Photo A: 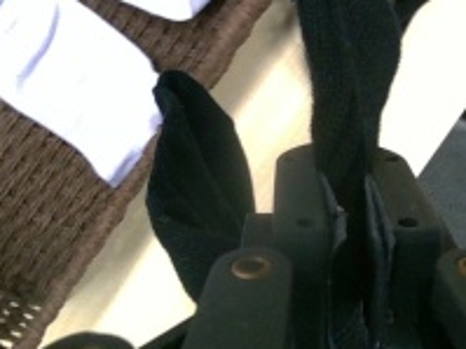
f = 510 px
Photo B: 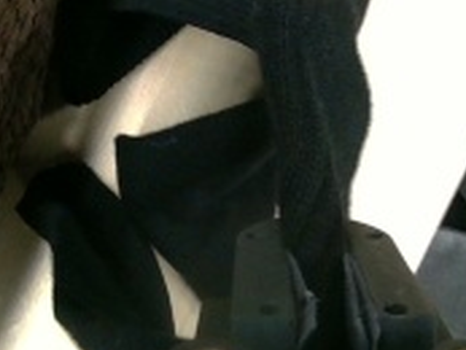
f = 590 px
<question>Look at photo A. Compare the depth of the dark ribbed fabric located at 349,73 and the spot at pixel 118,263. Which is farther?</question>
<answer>spot at pixel 118,263</answer>
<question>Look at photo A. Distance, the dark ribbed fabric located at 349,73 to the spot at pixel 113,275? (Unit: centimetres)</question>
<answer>34.3</answer>
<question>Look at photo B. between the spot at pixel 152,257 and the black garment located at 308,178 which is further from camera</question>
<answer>spot at pixel 152,257</answer>
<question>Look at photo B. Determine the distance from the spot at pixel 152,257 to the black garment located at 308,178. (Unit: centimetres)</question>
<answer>13.2</answer>
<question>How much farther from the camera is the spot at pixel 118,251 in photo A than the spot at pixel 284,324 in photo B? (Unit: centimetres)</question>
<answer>31.3</answer>
